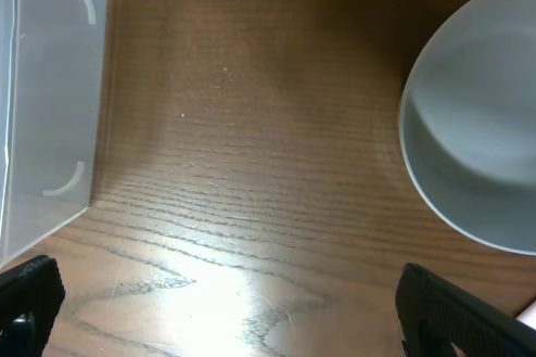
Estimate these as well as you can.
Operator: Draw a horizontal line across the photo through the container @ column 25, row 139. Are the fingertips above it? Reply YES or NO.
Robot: NO
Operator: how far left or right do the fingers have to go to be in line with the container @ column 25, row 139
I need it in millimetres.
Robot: left by 138
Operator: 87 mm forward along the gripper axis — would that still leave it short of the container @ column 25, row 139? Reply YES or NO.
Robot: YES
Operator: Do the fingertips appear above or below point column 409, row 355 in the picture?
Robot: above
